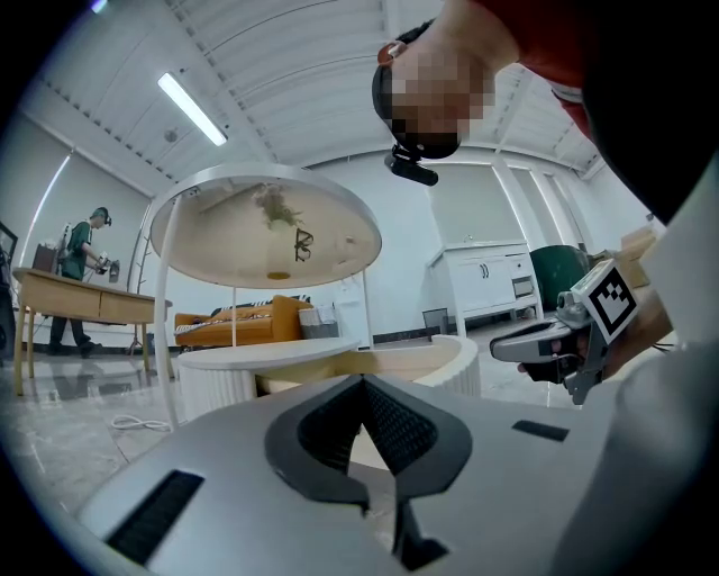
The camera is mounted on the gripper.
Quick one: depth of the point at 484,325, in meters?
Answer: 1.618 meters
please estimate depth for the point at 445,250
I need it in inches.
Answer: 54.1 inches
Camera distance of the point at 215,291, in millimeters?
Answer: 2264 millimeters
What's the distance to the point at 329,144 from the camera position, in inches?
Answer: 85.9 inches
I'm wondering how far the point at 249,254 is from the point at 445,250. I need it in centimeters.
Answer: 145.5 centimeters
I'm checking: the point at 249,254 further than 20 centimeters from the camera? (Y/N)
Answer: Y
